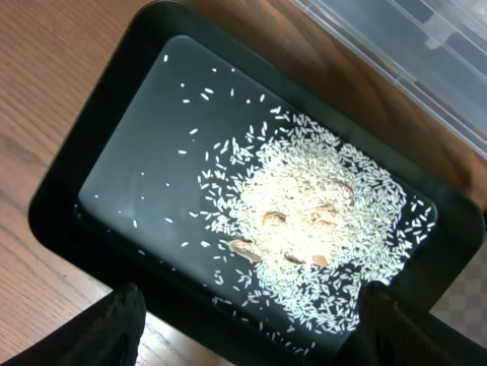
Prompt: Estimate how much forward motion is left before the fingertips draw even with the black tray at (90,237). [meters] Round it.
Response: around 0.14 m

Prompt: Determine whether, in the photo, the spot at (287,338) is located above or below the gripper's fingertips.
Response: below

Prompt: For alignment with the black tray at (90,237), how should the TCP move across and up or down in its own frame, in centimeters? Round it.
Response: 12 cm left and 8 cm down

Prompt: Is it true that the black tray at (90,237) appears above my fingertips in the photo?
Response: yes

